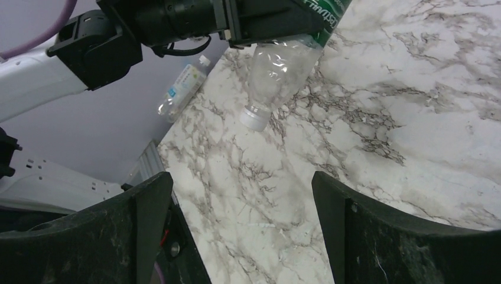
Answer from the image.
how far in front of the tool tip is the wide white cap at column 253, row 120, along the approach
119 millimetres
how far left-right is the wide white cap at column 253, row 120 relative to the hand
right by 9 millimetres
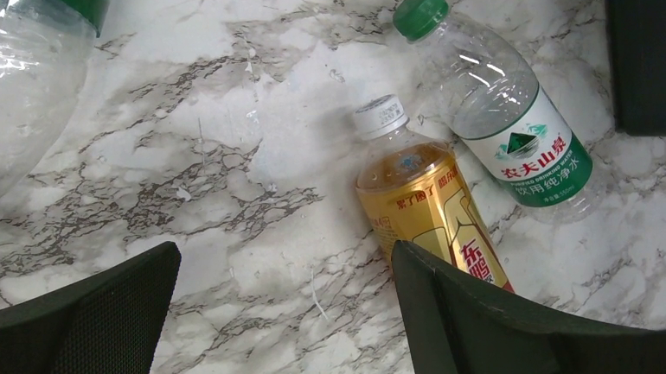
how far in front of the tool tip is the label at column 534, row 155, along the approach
111 millimetres
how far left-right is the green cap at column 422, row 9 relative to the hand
right by 81 millimetres
